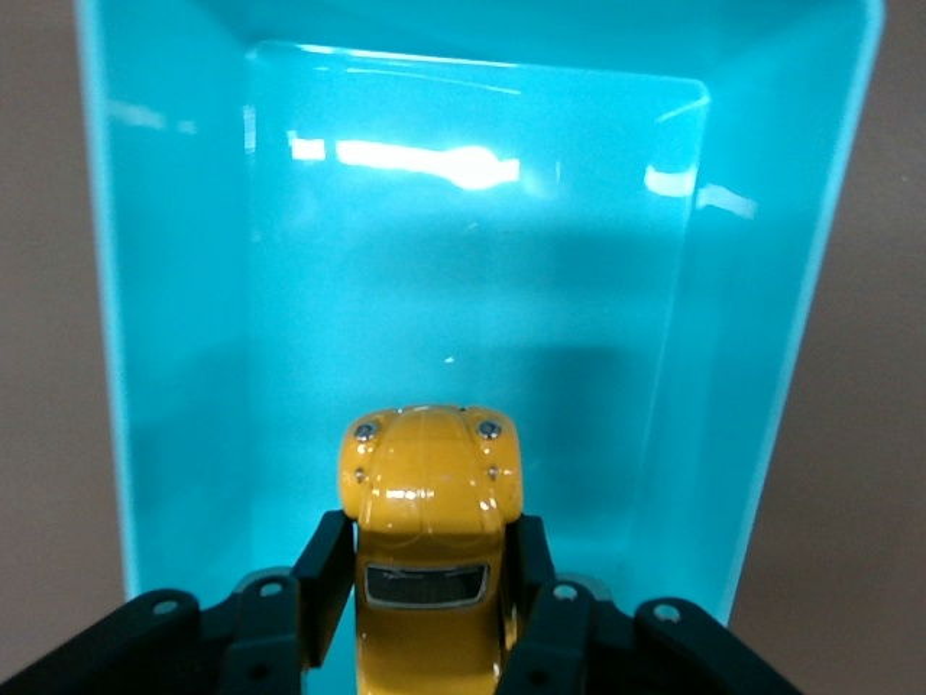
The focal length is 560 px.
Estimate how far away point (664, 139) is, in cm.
26.8
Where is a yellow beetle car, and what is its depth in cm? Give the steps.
Pixel: (431, 495)
Edges: (358, 550), (502, 550)
Size in pixels = 502 - 358 = 144 px
Real size ~ 3.5 cm
Depth = focal length * real size / size in pixels = 560 * 3.5 / 144 = 13.6 cm
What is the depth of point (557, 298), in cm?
29.0
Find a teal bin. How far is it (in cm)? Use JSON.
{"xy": [551, 213], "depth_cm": 27.9}
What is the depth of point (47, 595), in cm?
34.2
